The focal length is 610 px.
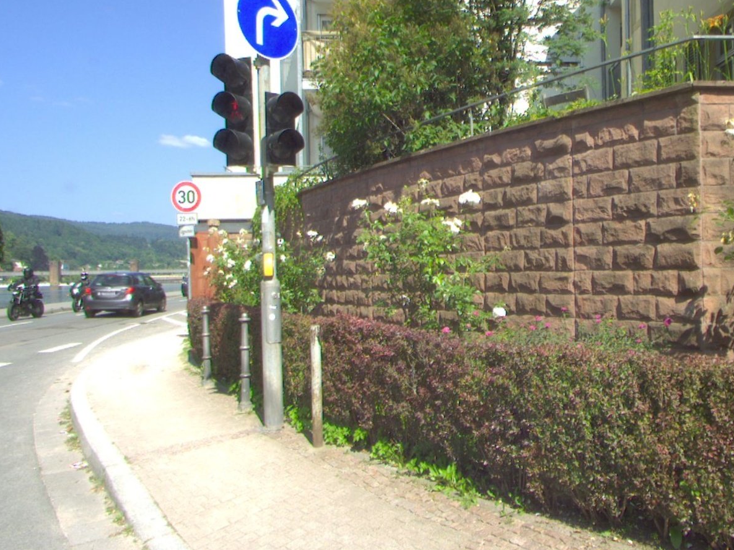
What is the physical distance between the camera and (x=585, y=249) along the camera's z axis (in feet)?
15.1

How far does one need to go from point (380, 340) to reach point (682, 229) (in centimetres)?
222

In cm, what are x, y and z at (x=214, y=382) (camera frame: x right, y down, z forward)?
(-175, 121, 739)

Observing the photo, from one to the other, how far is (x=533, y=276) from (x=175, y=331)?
12226mm

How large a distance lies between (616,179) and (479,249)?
1.52 m

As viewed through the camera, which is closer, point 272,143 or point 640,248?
point 640,248

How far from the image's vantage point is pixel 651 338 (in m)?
4.00

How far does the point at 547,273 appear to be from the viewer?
489 cm

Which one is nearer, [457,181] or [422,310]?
[422,310]

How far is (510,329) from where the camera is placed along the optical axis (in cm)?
513

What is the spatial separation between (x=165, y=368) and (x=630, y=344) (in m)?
7.14

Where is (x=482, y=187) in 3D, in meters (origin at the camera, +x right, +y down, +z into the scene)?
(1.07, -0.78, 5.52)

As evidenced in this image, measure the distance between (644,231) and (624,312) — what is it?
1.94ft

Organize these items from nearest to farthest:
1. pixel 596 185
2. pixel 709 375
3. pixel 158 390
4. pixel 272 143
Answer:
pixel 709 375
pixel 596 185
pixel 272 143
pixel 158 390

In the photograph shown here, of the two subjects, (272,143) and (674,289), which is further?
(272,143)

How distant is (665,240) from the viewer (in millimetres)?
4056

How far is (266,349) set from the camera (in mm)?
5235

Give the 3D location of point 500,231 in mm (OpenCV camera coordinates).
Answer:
(1198, -379, 5355)

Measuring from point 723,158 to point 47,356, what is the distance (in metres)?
11.4

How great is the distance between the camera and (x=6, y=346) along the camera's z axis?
43.3ft

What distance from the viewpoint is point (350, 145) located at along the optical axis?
796 cm

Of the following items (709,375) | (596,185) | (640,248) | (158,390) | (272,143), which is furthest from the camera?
(158,390)

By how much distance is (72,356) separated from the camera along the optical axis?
1157cm
